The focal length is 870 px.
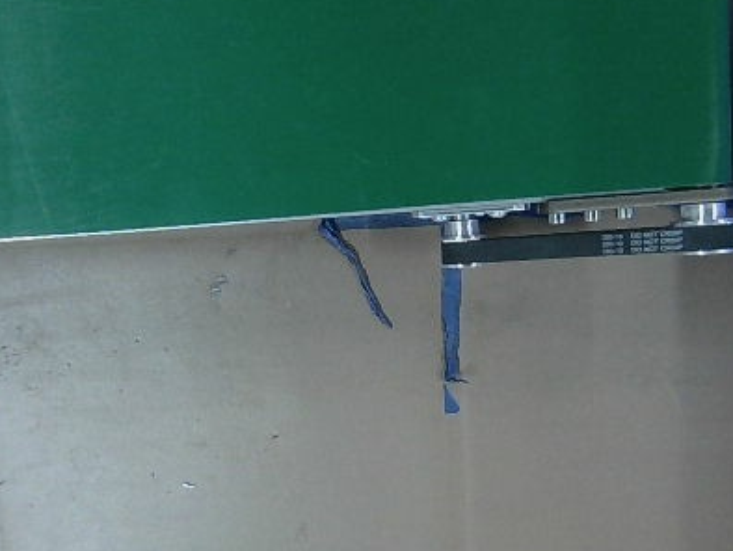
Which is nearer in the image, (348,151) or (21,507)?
(348,151)

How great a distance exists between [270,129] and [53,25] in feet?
0.328

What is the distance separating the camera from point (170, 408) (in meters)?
0.444

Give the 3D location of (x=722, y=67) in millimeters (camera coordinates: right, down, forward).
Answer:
(146, -85, 365)

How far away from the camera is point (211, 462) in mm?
446

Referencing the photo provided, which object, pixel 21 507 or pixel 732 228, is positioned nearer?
pixel 732 228

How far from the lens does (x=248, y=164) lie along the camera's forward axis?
1.195 ft

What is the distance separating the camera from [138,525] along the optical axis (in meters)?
0.448

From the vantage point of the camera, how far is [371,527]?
0.449 metres

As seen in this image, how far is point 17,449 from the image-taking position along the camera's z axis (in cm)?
44.5

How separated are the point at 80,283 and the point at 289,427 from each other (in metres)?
0.129

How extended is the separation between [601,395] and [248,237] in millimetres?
197

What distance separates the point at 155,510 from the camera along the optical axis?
44.8cm

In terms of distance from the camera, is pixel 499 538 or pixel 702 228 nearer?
pixel 702 228

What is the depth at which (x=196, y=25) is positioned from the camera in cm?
36.3

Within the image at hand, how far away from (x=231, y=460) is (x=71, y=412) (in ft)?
0.285

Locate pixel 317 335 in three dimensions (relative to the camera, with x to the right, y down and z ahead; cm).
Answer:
(-2.5, 3.1, 44.1)

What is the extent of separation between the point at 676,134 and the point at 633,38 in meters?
0.043

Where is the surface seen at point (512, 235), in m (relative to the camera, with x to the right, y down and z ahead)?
(0.065, -0.018, 0.389)

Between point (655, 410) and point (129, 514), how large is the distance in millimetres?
279

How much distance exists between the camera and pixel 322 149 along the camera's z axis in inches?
14.34
